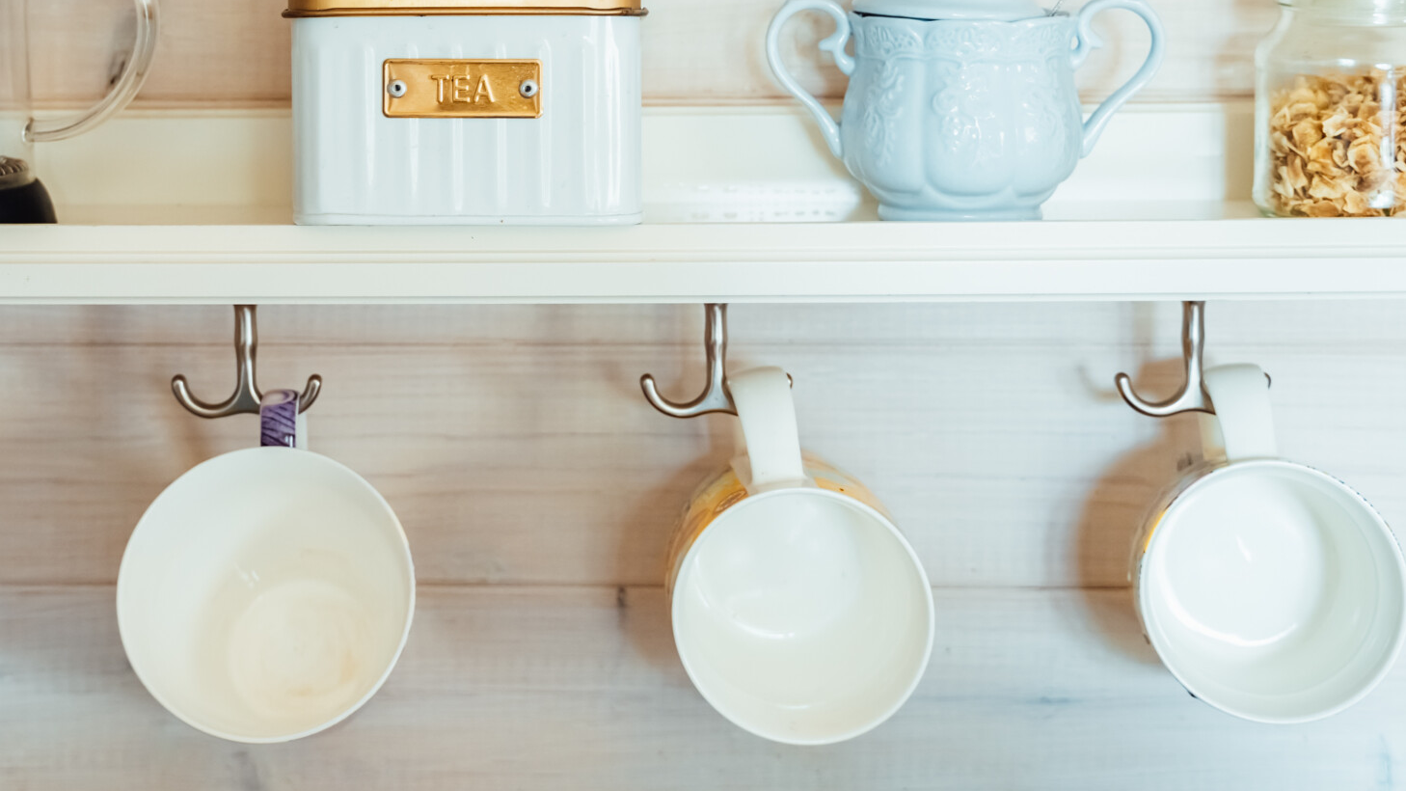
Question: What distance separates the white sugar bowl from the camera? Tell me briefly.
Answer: Close to 100.4 cm.

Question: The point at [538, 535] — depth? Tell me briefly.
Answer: Depth: 113.6 cm.

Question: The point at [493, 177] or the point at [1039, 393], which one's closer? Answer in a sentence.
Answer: The point at [493, 177] is in front.

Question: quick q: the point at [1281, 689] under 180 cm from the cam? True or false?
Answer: true

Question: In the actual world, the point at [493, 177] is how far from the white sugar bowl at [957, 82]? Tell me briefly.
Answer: roughly 20.4 cm

